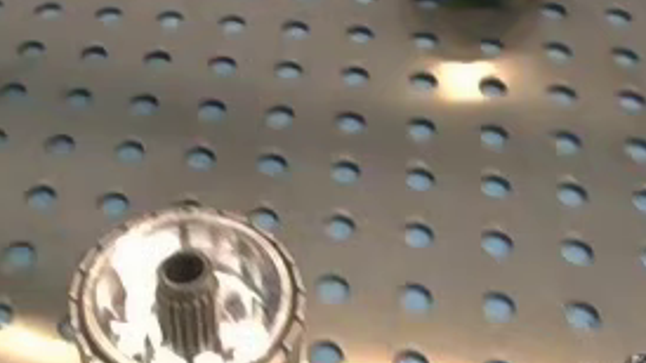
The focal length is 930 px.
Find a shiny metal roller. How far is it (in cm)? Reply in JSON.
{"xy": [187, 302], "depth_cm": 15.3}
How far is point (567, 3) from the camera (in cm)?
25.7
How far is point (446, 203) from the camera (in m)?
0.211
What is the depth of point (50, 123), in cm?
22.6
